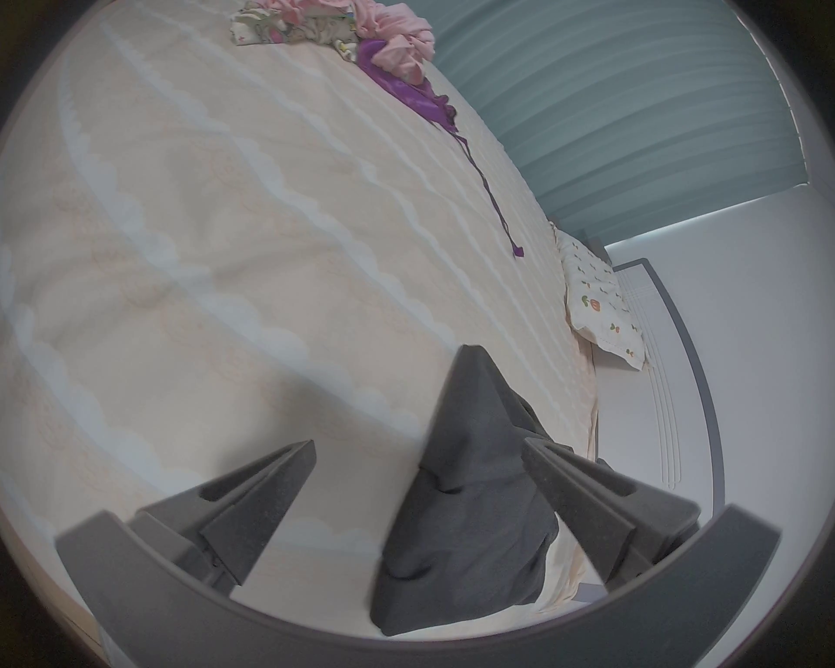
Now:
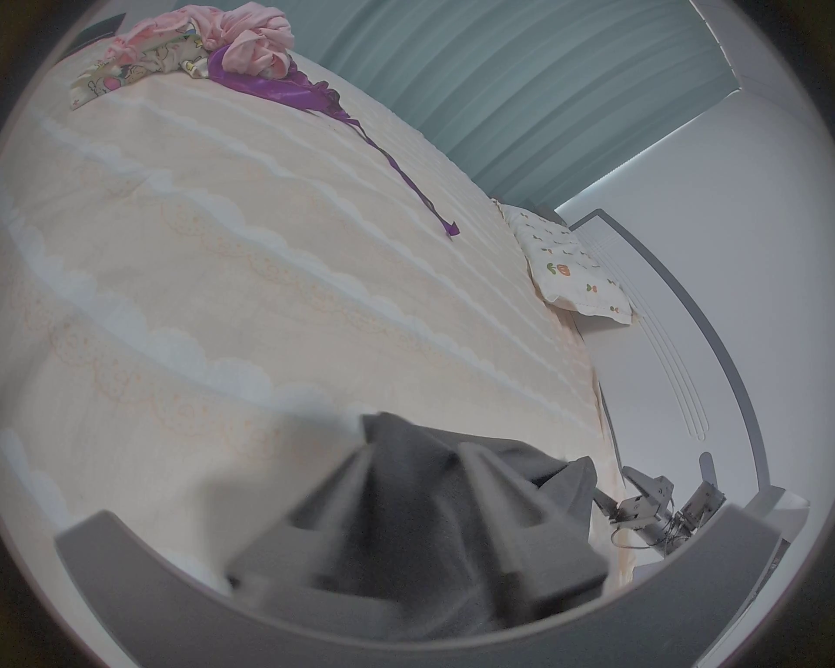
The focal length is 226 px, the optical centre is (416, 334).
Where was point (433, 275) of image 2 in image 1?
[502, 283]
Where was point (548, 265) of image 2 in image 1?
[583, 297]
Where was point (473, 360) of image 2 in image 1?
[514, 347]
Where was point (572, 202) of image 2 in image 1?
[622, 244]
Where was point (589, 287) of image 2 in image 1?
[612, 326]
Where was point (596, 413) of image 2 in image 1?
[586, 435]
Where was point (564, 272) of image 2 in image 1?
[595, 307]
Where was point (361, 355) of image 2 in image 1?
[467, 320]
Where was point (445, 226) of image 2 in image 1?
[513, 248]
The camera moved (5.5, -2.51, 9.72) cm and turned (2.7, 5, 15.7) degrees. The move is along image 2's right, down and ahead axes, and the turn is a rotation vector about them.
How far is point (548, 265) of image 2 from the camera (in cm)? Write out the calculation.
Same point in image 1: (583, 297)
Lens distortion: too large to triangulate
Estimated depth: about 60.7 cm
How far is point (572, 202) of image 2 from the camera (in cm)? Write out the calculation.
Same point in image 1: (622, 244)
Lens distortion: too large to triangulate
Estimated depth: about 110.9 cm
